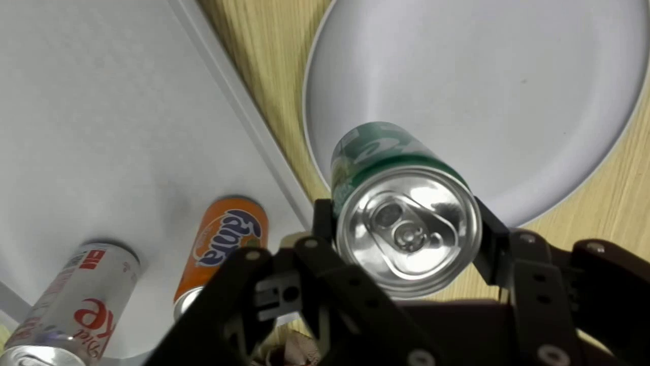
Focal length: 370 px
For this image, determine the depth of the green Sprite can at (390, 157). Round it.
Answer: 0.14 m.
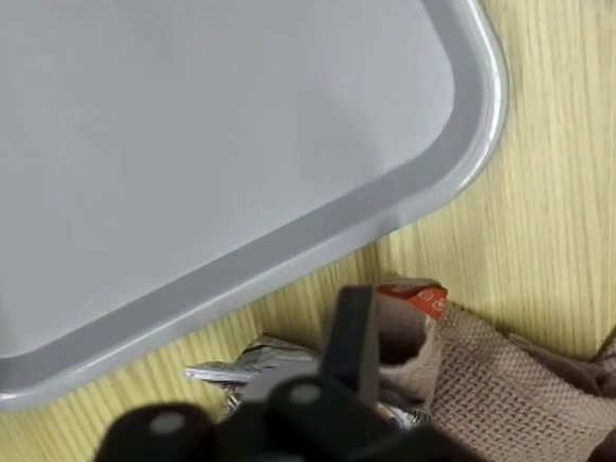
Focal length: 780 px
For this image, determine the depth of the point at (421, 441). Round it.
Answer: 0.09 m.
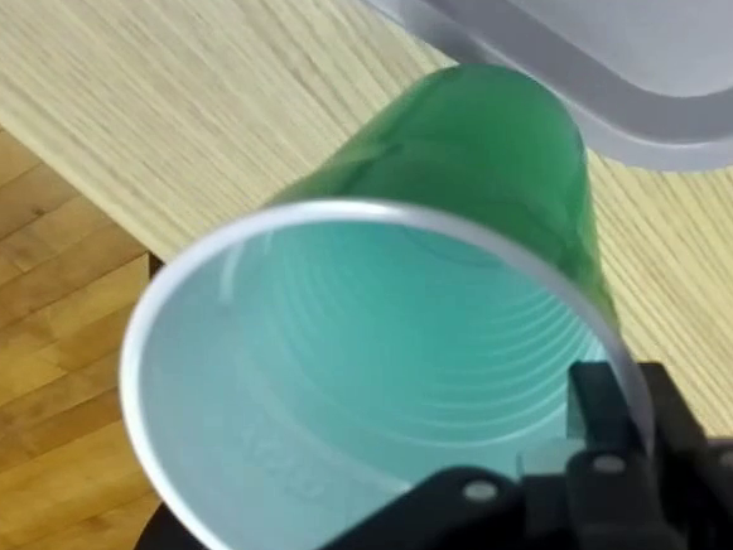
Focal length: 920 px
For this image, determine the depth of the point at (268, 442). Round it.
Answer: 0.19 m.
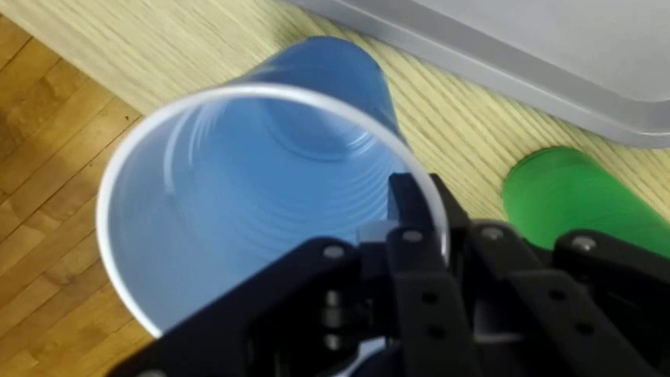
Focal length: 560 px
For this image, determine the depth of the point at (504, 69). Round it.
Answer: 0.27 m.
